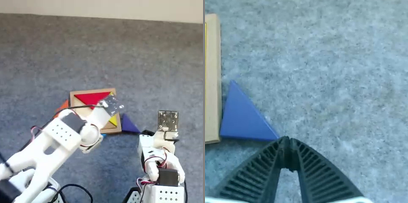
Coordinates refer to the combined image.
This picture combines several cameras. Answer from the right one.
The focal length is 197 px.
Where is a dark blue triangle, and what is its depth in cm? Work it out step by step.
Position in the image: (242, 115)
Endpoints: (221, 136), (256, 108)
Size in pixels = sqrt((256 - 221)**2 + (136 - 108)**2) = 45 px
Physical size ~ 3.3 cm
Depth = focal length * physical size / size in pixels = 197 * 3.3 / 45 = 14.4 cm
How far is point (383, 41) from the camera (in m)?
0.186
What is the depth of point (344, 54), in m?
0.181
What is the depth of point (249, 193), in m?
0.081
